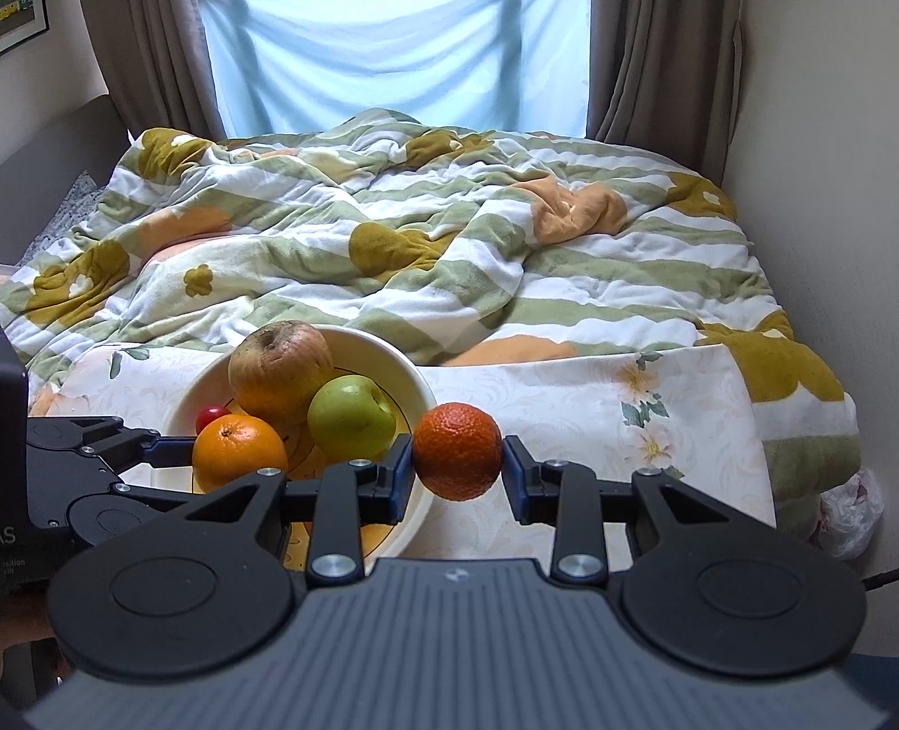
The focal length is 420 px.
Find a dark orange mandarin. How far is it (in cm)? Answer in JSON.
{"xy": [458, 450], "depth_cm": 12.3}
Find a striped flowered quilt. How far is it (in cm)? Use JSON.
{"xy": [439, 236], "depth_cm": 72.1}
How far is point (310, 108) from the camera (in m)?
1.229
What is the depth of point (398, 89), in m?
1.175
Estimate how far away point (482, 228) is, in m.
0.640
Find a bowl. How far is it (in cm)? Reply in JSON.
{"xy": [416, 382], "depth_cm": 25.4}
